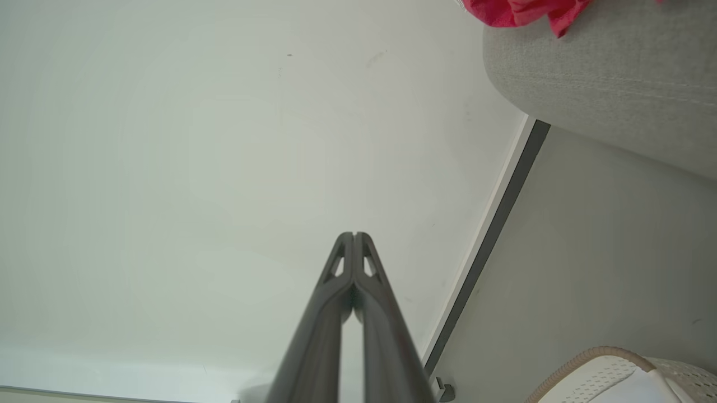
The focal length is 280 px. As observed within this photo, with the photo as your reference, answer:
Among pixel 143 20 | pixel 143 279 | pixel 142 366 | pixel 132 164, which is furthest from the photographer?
pixel 142 366

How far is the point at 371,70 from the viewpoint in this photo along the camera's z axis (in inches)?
21.42

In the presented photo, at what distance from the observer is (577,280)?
0.528 metres

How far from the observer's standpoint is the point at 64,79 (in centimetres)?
50.8

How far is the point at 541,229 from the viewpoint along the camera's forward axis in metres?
0.631

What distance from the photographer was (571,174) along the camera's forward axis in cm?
56.8

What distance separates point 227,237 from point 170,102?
13.01 inches

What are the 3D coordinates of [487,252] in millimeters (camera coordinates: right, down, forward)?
(370, 82, 772)

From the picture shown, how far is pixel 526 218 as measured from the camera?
68.7 cm

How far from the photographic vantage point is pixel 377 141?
0.613 m

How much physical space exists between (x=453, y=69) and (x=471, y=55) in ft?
0.141

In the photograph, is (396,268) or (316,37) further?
(396,268)

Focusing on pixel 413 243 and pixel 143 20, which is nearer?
pixel 143 20

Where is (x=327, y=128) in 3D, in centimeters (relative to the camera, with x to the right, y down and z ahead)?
(-6.4, -20.9, 59.3)

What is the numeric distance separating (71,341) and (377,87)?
4.028 ft

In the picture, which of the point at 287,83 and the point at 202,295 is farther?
the point at 202,295

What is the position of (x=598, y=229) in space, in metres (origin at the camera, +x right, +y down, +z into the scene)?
(0.455, 0.010, 0.496)

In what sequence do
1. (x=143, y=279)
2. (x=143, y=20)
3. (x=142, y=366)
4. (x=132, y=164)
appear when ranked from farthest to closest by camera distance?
(x=142, y=366), (x=143, y=279), (x=132, y=164), (x=143, y=20)

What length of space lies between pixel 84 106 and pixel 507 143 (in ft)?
3.018

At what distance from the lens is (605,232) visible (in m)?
0.484

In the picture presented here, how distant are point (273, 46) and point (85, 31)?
35.1 centimetres

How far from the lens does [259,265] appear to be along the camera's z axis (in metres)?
0.757

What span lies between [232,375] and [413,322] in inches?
26.89
